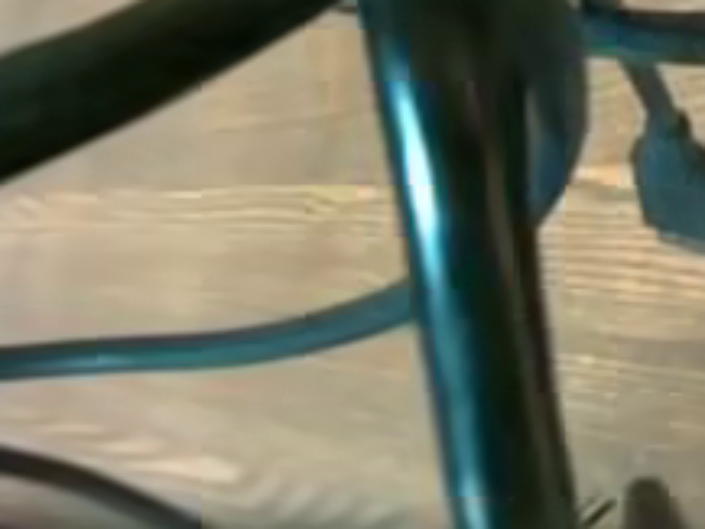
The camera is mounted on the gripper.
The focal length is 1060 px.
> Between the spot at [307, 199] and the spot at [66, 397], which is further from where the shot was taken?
the spot at [66, 397]
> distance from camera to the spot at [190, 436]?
0.687 m
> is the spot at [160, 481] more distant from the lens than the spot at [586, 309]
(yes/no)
yes
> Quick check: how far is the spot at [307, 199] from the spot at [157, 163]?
0.188 m
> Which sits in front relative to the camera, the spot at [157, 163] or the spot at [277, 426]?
the spot at [277, 426]
